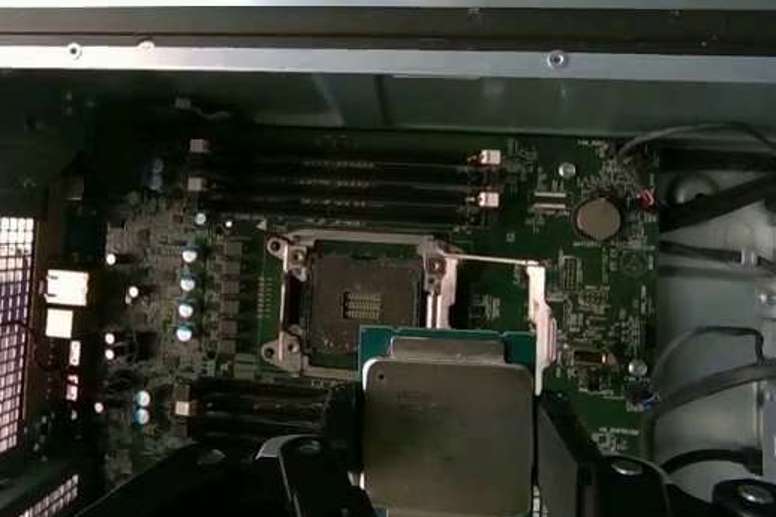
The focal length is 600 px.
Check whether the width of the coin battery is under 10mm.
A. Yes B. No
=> B
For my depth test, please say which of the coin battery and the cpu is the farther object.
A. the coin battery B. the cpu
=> A
